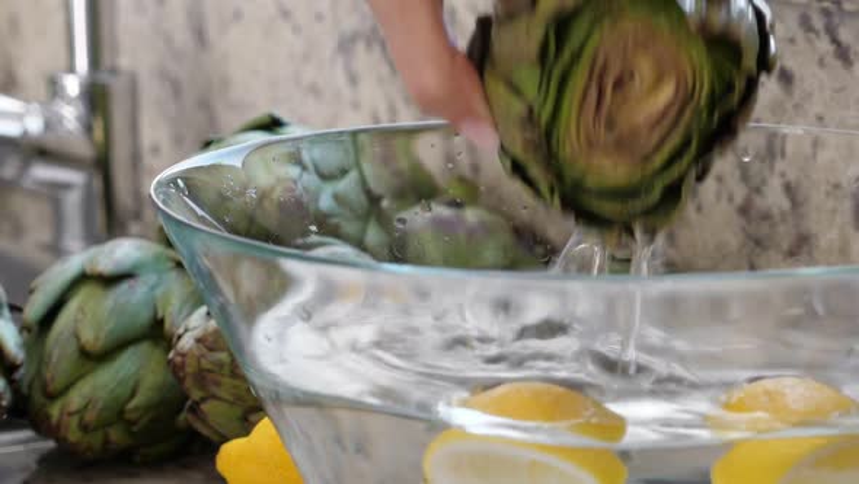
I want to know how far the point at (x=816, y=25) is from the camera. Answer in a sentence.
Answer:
That's 87.3 centimetres.
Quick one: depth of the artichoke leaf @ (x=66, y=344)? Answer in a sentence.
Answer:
I'd say 91.8 centimetres.
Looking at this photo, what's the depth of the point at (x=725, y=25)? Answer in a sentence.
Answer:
The camera is 70.8 centimetres from the point at (x=725, y=25).
